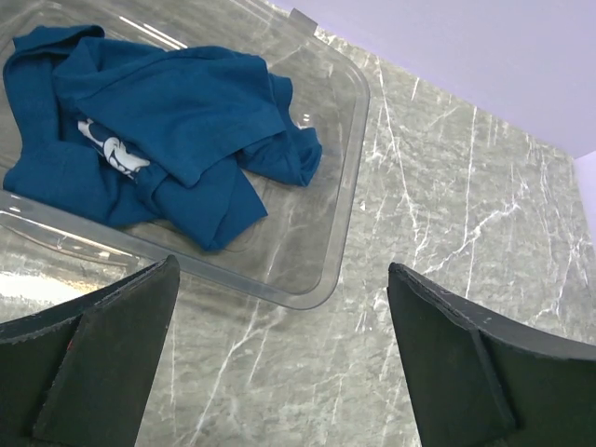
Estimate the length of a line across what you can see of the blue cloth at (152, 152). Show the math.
Real size ≈ 18.2 cm
Opposite edges: (135, 222), (177, 50)
Size in the image = sqrt((177 - 135)^2 + (222 - 50)^2) = 177 px
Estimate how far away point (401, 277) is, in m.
0.13
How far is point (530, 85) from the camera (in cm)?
66.0
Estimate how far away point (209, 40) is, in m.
0.46
